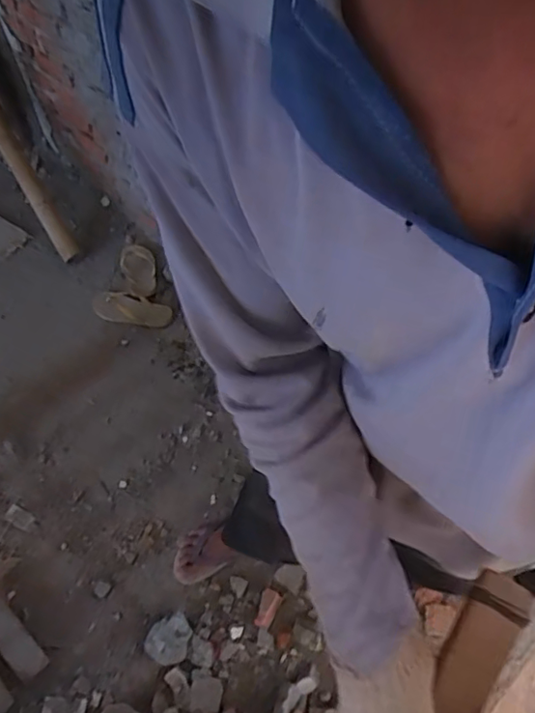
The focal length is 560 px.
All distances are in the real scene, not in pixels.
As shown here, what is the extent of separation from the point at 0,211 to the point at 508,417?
76.79 inches

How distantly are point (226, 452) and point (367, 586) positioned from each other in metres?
1.01

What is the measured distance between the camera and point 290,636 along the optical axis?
114.7 centimetres

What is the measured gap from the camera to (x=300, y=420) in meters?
0.39

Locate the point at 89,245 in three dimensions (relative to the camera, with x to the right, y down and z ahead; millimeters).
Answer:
(-562, -349, 1775)

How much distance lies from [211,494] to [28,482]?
0.44 meters

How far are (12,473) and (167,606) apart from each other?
50.7 centimetres

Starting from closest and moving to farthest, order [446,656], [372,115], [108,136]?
[372,115] → [446,656] → [108,136]

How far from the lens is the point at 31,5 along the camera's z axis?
58.21 inches

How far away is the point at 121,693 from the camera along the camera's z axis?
1.10 m

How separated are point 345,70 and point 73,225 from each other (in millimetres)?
1778

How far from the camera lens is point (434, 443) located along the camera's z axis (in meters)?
0.33

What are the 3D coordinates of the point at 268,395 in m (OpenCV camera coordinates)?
(0.001, 0.027, 0.390)

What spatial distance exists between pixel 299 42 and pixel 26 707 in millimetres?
1266

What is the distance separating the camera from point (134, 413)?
1.45 m

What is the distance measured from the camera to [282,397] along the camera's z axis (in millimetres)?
390

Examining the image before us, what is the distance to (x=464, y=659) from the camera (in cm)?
36.9

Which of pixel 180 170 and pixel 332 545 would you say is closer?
pixel 180 170

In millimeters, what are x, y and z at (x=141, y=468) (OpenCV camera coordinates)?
(-305, 270, 1364)

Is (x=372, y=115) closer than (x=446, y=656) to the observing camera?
Yes

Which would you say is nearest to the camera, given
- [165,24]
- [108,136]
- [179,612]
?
[165,24]

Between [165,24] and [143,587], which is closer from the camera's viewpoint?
[165,24]

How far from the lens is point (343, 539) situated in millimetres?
376
